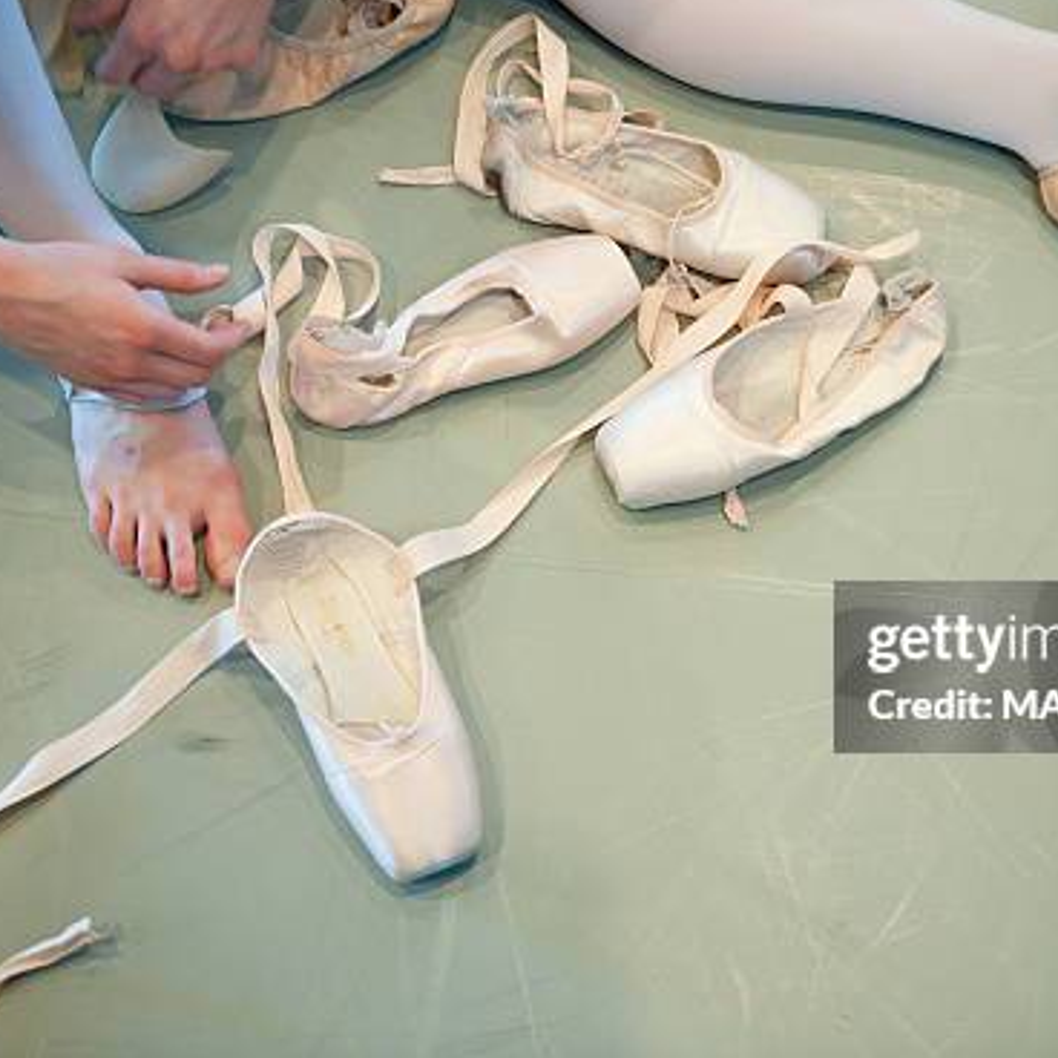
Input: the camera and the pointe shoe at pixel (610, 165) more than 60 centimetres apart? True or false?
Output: true
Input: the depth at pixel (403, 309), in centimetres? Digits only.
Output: 144.6
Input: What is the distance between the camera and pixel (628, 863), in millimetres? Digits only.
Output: 1345
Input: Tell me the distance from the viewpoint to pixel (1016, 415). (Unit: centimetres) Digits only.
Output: 142.6
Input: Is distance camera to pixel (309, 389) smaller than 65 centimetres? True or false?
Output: false
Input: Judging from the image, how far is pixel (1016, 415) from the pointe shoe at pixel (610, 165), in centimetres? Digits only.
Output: 27.5
